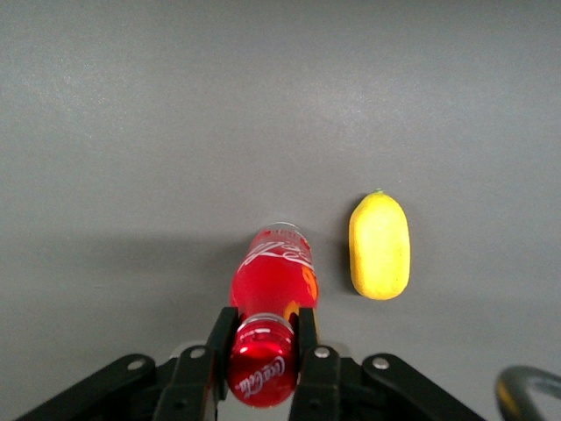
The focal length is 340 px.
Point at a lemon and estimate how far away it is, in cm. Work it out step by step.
Location: (379, 231)
Edges: (379, 190), (379, 299)
Span in the image = 299 - 190 = 109 px
Actual span ≈ 8.7 cm
Distance = focal length · actual span / span in the image = 340 · 8.7 / 109 = 27.1 cm
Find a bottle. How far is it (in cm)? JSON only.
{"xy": [273, 282], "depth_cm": 16.8}
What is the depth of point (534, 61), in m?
0.29
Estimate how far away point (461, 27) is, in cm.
28.2
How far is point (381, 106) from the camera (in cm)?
28.9
